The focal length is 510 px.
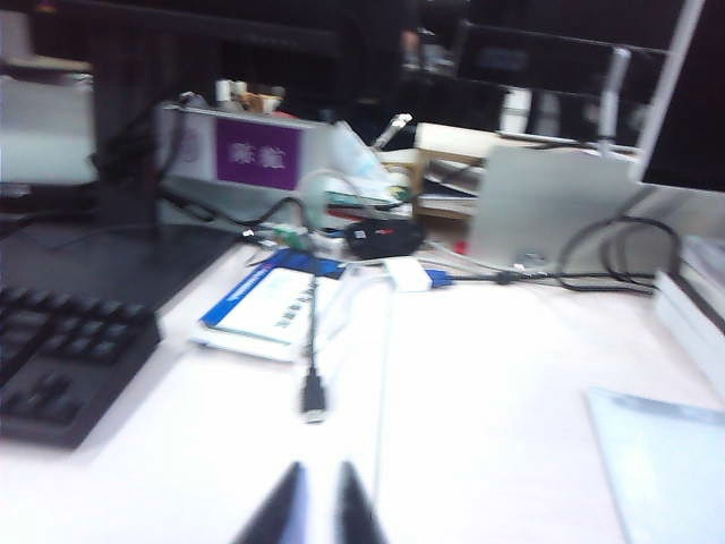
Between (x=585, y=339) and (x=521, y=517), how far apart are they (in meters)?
0.27

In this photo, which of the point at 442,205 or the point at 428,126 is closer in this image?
the point at 442,205

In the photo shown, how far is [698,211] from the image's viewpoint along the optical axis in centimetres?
62.3

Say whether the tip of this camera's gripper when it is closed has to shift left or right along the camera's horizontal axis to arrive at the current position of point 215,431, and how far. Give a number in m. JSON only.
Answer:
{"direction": "left", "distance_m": 0.105}

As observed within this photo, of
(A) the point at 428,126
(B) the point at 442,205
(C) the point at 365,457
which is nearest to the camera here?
(C) the point at 365,457

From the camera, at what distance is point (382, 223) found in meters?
0.68

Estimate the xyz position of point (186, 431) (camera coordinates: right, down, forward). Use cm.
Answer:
(-13.5, 11.5, 37.5)

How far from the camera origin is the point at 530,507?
13.70 inches

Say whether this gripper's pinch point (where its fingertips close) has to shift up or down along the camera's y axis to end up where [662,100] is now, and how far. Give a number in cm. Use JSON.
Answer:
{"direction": "up", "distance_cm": 18.4}

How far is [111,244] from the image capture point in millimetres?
601

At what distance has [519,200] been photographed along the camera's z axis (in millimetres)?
655

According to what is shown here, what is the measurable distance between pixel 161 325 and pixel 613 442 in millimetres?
408

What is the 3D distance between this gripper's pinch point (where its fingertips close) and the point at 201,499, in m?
0.27

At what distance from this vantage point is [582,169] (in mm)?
629

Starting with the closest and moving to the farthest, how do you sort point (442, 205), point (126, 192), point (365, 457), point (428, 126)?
point (365, 457)
point (126, 192)
point (442, 205)
point (428, 126)

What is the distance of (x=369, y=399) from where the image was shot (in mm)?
427

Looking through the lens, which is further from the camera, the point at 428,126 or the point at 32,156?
the point at 428,126

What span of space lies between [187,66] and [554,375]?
1.673 feet

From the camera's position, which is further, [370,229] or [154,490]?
[370,229]

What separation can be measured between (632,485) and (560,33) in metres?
0.61

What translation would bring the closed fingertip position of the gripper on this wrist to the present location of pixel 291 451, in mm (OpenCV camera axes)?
(-48, 89, 273)

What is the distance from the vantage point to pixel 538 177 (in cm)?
63.9

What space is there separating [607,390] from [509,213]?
26.7cm

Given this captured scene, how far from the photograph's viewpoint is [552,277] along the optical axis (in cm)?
66.5

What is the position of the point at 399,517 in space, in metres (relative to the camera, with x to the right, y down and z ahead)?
(0.017, 0.156, 0.329)

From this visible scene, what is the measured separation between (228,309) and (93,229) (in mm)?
264

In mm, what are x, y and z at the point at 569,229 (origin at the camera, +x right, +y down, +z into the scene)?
(254, -56, 664)
